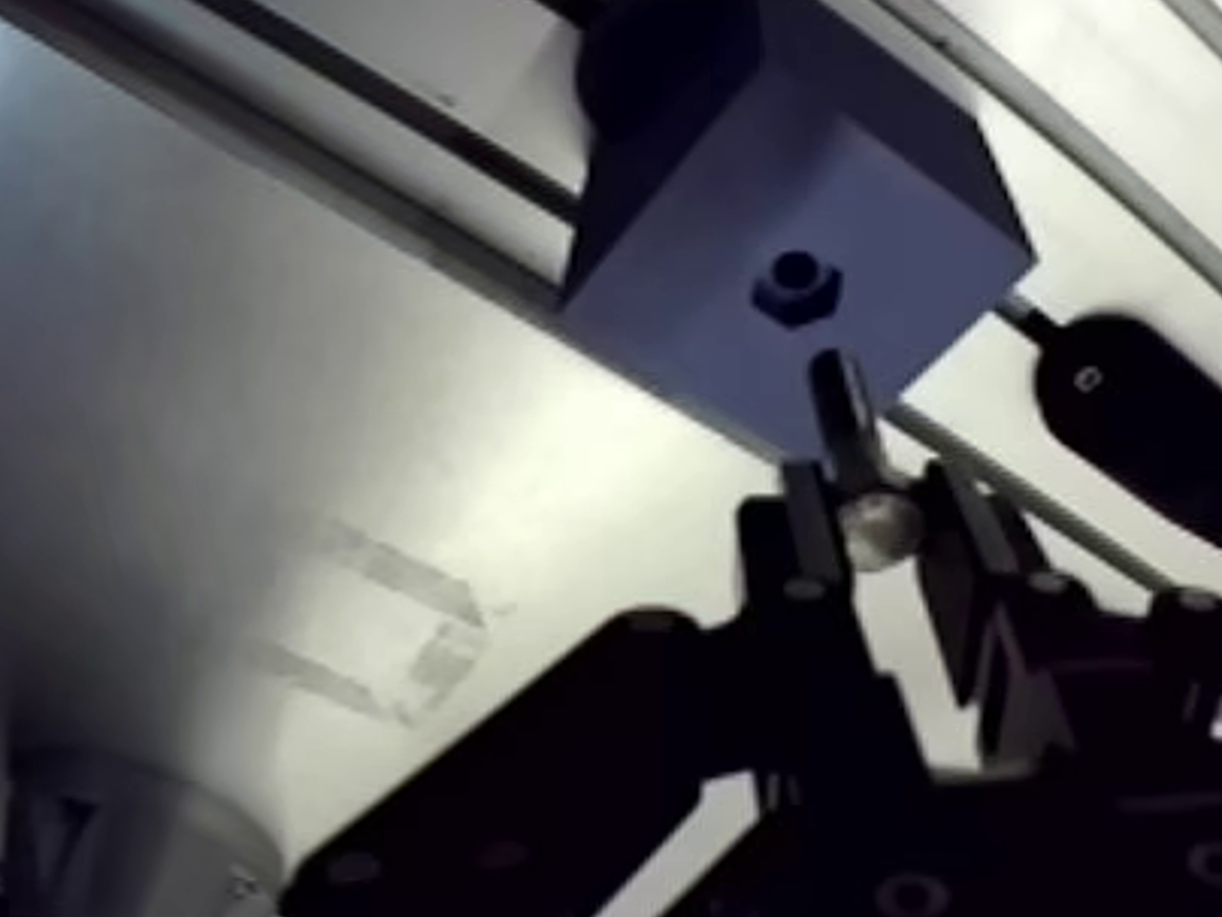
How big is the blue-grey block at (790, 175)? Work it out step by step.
Real size ≈ 9.5 cm
Edges: (642, 376), (883, 50)
Size in the image = √((883 - 642)² + (376 - 50)²) = 405 px
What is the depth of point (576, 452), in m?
0.35
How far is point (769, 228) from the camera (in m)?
0.24
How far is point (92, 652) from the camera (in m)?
0.43
